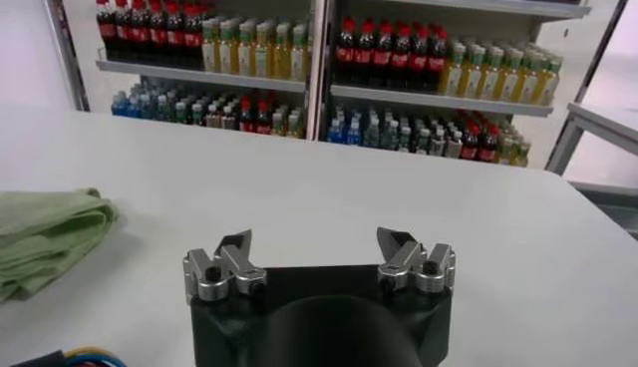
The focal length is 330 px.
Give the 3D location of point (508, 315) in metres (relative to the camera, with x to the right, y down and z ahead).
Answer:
(0.166, 0.114, 0.292)

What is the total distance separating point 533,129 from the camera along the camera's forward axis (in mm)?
1564

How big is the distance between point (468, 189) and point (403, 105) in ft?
3.838

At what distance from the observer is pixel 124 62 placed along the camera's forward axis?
1353mm

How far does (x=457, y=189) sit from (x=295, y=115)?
1.059 metres

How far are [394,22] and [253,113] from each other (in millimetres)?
738

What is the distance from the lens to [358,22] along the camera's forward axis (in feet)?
4.697

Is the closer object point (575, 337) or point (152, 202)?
point (575, 337)

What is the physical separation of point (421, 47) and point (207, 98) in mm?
971

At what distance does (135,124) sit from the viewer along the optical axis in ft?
1.934

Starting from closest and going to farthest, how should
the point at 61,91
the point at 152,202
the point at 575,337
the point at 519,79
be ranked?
the point at 575,337 < the point at 152,202 < the point at 519,79 < the point at 61,91

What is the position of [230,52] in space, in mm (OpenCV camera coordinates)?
(-370, -542, 1324)

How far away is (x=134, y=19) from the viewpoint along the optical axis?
130.0 cm

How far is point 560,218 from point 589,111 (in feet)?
2.814

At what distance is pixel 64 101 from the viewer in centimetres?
217.9

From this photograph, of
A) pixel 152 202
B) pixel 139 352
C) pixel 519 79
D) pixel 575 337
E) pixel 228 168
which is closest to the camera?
pixel 139 352

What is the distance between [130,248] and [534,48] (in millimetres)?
1587

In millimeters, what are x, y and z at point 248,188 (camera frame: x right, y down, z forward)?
(-98, 2, 438)

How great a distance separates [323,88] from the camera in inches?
50.41

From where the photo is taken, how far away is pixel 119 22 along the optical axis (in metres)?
1.312

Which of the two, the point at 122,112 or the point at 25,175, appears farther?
the point at 122,112

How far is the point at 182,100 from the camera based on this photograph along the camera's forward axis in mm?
1482

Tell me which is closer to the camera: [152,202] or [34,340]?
[34,340]
